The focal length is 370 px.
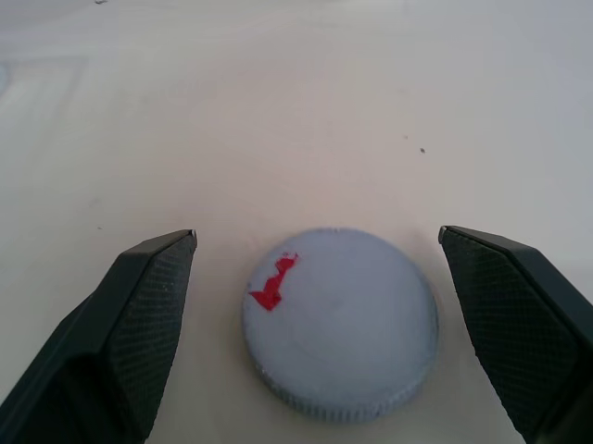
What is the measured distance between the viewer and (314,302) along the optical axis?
91mm

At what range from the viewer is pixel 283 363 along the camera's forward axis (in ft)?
0.271

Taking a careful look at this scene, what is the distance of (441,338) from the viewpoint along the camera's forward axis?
0.315 feet

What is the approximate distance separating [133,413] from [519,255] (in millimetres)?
76

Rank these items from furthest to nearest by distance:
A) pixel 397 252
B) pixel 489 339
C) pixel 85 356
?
pixel 397 252
pixel 489 339
pixel 85 356

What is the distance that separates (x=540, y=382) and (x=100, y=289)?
7.8 centimetres

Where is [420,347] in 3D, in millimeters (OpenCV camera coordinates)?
(30, 30, 85)

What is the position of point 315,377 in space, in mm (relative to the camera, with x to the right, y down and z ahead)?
(6, 35, 80)

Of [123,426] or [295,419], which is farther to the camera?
[295,419]

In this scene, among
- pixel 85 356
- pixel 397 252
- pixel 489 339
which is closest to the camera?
pixel 85 356

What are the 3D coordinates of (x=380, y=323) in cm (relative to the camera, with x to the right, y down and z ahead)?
(2.2, 2.5, 8.8)

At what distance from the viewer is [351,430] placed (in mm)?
82

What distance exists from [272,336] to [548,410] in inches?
2.13

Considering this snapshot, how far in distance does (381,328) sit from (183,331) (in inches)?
2.01

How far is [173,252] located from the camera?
83mm

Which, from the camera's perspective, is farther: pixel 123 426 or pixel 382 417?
pixel 382 417

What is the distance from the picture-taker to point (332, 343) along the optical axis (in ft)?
0.278

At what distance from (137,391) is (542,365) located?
0.069m

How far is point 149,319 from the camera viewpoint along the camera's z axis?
69 millimetres

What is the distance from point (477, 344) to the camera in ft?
0.259

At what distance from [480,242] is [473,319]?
0.017 meters

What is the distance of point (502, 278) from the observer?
0.072 metres

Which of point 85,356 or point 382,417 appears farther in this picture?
point 382,417
